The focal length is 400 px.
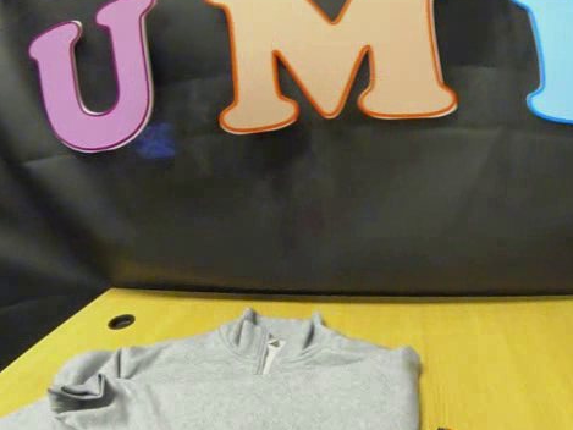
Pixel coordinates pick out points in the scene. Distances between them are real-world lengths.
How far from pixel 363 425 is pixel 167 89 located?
630 mm

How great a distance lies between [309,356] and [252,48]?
533mm

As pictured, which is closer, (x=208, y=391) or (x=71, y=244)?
(x=208, y=391)

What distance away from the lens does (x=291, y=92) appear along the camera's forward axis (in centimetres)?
59.2

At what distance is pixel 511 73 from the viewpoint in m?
0.52

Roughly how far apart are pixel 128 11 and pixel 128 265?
0.55 m

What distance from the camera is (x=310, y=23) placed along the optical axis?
56.2 centimetres

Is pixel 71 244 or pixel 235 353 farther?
pixel 71 244

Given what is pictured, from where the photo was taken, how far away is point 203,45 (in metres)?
0.60

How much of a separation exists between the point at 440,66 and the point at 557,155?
0.820 feet

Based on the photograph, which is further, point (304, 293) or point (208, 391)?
point (304, 293)

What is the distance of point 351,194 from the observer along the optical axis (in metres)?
0.61

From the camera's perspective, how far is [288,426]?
334 millimetres

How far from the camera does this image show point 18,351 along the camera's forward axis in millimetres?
706

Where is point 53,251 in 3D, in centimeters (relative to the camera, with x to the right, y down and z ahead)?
(-49.2, 6.3, 71.5)

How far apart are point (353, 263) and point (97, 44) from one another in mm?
652

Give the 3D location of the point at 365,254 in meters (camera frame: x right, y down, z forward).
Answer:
(0.130, 0.073, 0.628)

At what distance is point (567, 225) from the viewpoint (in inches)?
21.13

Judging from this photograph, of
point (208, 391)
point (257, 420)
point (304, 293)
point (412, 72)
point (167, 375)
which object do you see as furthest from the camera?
point (304, 293)

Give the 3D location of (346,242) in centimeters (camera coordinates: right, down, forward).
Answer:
(9.7, 5.0, 63.1)

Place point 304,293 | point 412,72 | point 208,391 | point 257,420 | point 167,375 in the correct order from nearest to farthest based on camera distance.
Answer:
point 257,420
point 208,391
point 167,375
point 412,72
point 304,293

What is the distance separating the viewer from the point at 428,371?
427mm

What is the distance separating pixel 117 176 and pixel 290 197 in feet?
1.07
